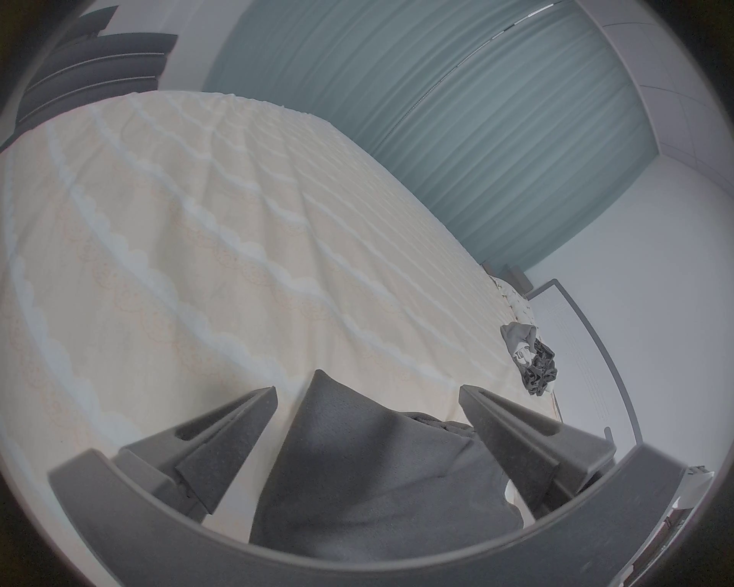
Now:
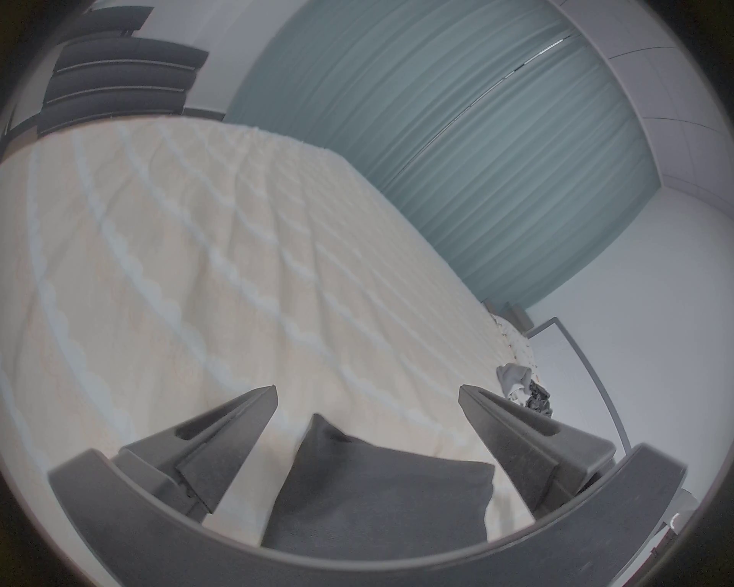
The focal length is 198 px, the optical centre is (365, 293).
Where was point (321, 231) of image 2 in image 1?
[309, 183]
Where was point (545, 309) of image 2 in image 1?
[544, 271]
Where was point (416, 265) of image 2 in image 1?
[413, 222]
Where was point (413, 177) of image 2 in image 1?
[402, 138]
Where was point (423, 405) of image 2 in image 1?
[434, 359]
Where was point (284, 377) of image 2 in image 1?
[276, 328]
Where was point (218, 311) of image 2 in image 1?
[193, 259]
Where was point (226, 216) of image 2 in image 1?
[203, 168]
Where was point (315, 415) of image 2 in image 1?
[318, 372]
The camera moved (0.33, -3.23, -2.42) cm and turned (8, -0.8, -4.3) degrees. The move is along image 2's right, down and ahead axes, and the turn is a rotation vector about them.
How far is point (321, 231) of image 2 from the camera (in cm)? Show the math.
In image 1: (309, 183)
Lens distortion: too large to triangulate
Depth ≈ 33.6 cm
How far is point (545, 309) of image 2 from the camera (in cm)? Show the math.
In image 1: (544, 271)
Lens distortion: too large to triangulate
Depth ≈ 140.1 cm
